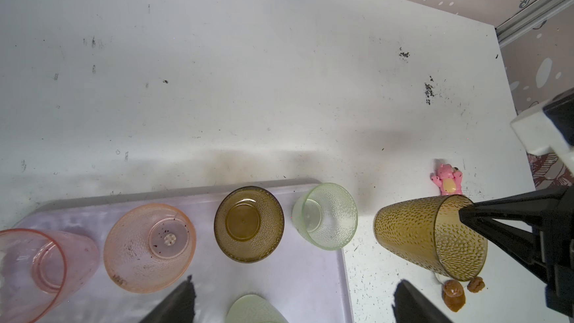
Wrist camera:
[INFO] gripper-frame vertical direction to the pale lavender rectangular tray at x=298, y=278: down
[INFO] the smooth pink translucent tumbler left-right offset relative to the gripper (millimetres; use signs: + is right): -268
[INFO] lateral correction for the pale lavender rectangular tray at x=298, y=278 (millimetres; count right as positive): 10
